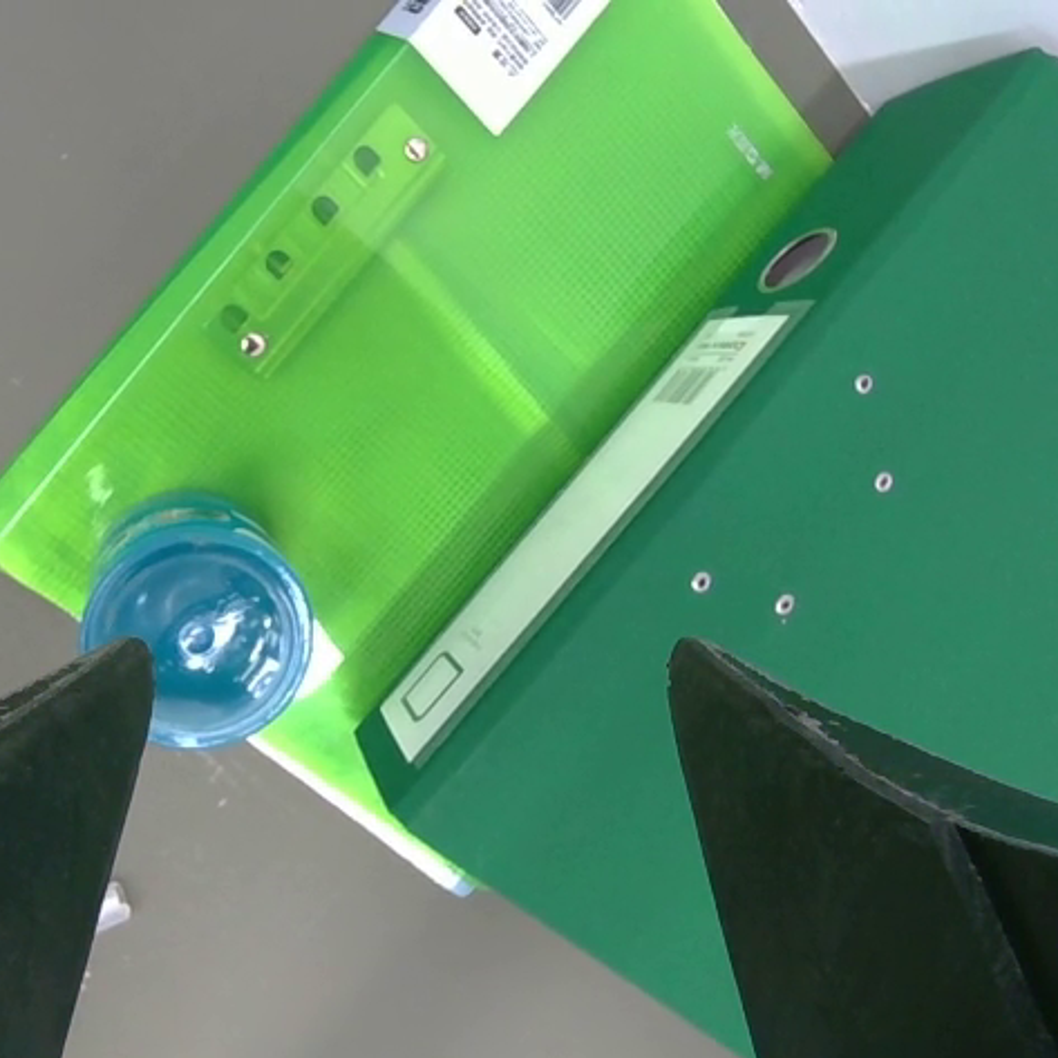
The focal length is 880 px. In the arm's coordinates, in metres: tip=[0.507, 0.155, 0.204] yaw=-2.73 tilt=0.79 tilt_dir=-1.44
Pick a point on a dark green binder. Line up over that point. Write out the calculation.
Dark green binder: at (904, 524)
Where the gripper would land: (279, 539)
Error right in the picture ≈ 0.200 m
Error up in the picture ≈ 0.010 m
Picture right, in the arm's axes = (cos(yaw), sin(yaw)) = (cos(-2.73), sin(-2.73)) = (-0.916, -0.400)
Picture up, in the arm's axes = (-sin(yaw), cos(yaw)) = (0.400, -0.916)
Move = error right × picture right + error up × picture up = 0.200 × (-0.916, -0.400) + 0.010 × (0.400, -0.916) = (-0.179, -0.089) m
New position = tip + move = (0.507, 0.155) + (-0.179, -0.089) = (0.328, 0.066) m
Length of the move = √((-0.179)² + (-0.089)²) = 0.200 m
Lined up already (within 0.02 m)? 0.200 ≥ 0.02, so no
